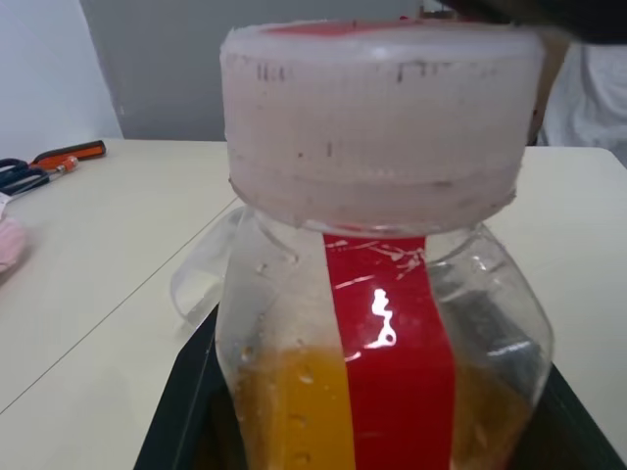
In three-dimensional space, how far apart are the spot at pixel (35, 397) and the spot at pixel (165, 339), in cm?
Best guess: 7.0 centimetres.

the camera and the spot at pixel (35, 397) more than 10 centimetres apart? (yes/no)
yes

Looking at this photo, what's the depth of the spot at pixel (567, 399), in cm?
Looks like 6.3 centimetres.

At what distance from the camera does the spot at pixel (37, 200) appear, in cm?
Maybe 45.2 centimetres.

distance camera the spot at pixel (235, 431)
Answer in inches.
Roughly 2.5 inches from the viewpoint.

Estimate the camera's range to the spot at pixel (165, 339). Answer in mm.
Close to 238 millimetres.

